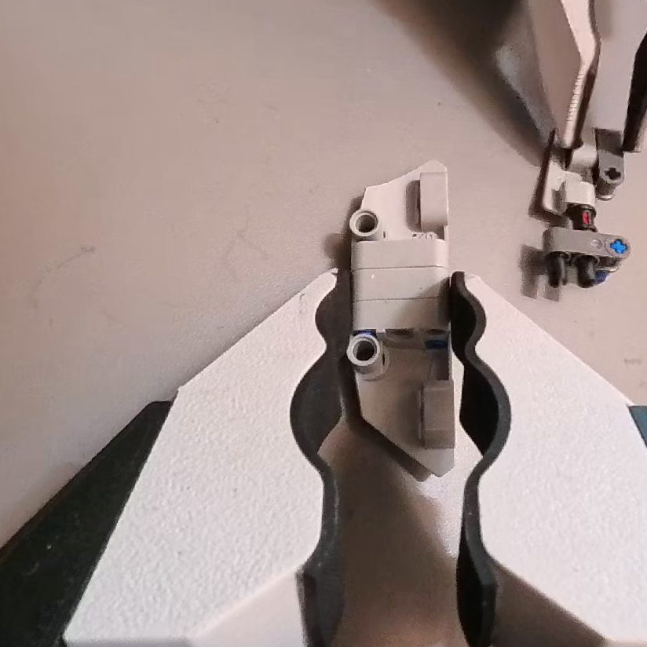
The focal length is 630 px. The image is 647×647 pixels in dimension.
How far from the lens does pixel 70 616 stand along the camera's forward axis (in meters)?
0.068

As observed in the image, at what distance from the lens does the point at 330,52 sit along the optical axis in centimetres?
18.1

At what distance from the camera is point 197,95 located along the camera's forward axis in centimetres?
16.8

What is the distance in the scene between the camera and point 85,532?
7.7 cm
